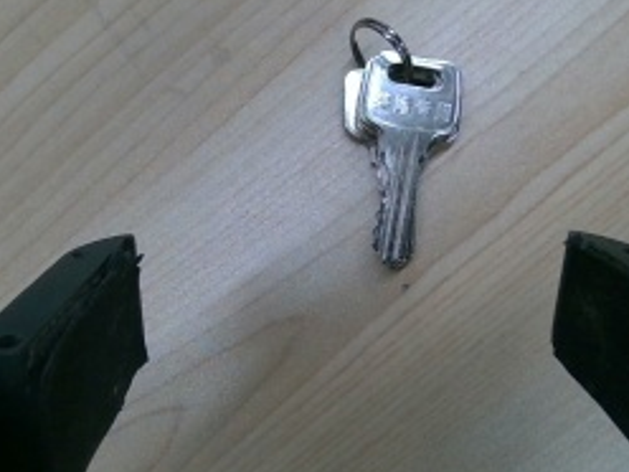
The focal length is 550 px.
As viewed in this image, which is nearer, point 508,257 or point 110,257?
point 110,257

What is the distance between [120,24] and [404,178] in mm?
93

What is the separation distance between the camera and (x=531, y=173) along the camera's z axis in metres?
0.143

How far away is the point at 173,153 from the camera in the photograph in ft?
0.496

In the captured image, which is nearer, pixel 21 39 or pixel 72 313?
pixel 72 313

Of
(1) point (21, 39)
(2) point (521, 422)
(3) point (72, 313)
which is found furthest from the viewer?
(1) point (21, 39)

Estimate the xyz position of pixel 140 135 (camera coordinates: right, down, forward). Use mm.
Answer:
(-49, -28, 152)

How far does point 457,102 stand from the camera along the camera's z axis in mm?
138

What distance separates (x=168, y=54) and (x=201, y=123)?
0.074 ft

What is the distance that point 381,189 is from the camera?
0.469 feet

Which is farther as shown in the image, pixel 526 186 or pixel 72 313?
pixel 526 186

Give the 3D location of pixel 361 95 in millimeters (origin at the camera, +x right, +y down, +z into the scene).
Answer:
(12, -36, 140)

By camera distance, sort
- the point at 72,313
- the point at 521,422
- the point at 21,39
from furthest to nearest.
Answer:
the point at 21,39, the point at 521,422, the point at 72,313

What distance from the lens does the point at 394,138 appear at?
0.137 m

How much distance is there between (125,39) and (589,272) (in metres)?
0.133

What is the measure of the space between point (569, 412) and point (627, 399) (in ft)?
0.197

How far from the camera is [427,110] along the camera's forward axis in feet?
0.450

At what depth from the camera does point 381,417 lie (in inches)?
5.51

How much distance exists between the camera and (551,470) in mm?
136

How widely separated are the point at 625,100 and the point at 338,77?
7.4cm

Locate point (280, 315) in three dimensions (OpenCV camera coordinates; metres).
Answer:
(-0.009, 0.021, 0.145)

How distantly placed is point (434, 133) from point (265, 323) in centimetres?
6.5

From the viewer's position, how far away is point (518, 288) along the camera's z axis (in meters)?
0.141
